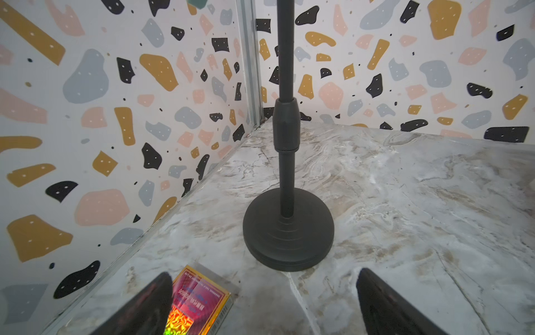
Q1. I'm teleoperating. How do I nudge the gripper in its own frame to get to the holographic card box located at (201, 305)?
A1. left: 5.5 cm, then down: 8.4 cm, then forward: 4.2 cm

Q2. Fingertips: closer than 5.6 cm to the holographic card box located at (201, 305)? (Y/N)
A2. N

